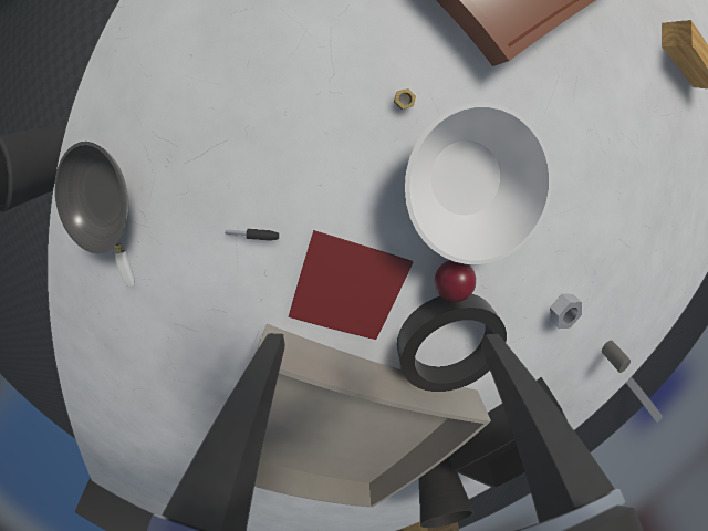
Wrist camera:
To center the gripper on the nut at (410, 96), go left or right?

Right

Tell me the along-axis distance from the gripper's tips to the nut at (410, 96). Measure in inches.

About 4.5 inches

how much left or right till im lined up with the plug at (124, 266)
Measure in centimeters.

Left by 22.3 centimeters

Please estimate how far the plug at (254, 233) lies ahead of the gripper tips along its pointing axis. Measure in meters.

About 0.104 meters

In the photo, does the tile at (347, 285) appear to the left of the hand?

Yes

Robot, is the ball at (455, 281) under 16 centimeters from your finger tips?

Yes

